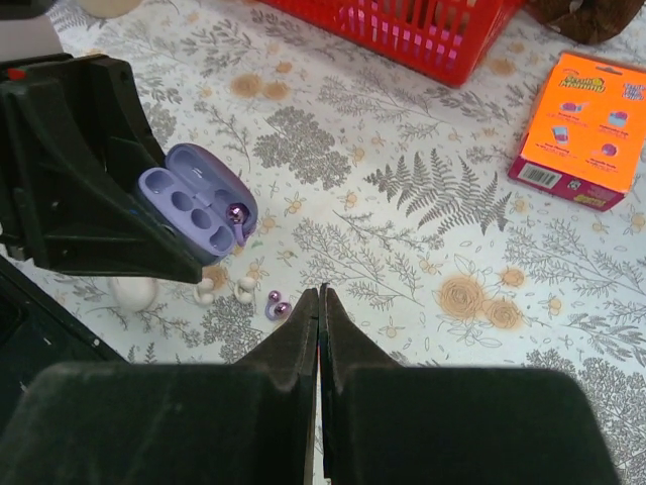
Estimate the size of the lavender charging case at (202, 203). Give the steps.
Actual span ≈ 5.5 cm
Edge pixels: (165, 166), (234, 235)
Apparent span = √((234 − 165)² + (235 − 166)²) = 98 px
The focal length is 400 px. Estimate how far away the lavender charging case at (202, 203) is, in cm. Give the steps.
Distance = focal length × actual span ÷ apparent span = 400 × 5.5 ÷ 98 = 22.4 cm
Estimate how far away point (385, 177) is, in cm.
44.3
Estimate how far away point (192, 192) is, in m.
0.229
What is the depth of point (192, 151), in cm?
21.8
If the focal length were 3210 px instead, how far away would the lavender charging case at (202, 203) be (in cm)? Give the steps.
Distance = focal length × actual span ÷ apparent span = 3210 × 5.5 ÷ 98 = 180.2 cm
